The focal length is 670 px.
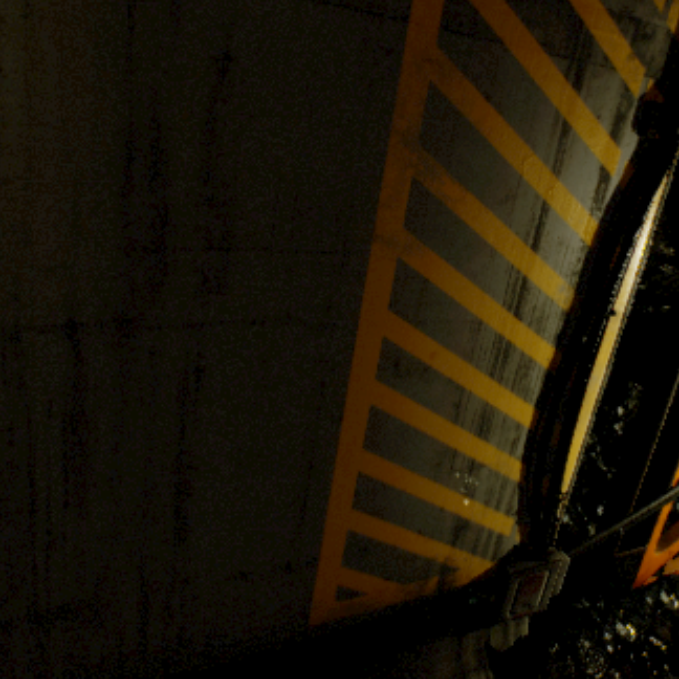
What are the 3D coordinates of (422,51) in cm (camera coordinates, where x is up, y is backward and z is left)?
(144, -325, -43)

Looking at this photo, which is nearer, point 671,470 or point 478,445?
point 478,445

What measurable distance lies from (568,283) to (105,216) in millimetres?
2813

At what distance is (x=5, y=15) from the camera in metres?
2.68

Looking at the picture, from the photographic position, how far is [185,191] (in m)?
3.20

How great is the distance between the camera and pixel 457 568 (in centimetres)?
522

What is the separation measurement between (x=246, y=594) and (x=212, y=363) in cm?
171

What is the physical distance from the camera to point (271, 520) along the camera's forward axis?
4296 mm

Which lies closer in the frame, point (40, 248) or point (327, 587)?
point (40, 248)

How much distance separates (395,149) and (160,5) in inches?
49.4

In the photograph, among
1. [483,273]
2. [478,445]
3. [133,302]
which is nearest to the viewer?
[133,302]

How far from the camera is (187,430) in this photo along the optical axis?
12.4 feet

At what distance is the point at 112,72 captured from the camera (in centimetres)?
288

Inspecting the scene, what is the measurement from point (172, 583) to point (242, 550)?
0.42 metres

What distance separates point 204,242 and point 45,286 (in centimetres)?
70

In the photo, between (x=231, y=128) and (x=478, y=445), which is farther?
(x=478, y=445)

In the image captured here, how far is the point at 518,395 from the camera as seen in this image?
15.1 ft

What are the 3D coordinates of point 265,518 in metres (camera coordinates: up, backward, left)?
(-1.08, -4.27, 0.41)

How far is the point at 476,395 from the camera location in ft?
14.6

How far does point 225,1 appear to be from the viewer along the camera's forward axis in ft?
9.44

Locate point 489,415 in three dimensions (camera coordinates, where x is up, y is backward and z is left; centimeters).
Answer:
(-53, -459, -106)

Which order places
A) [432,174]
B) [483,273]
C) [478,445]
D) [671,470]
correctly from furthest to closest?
[671,470]
[478,445]
[483,273]
[432,174]

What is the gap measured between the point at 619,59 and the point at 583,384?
2218 mm
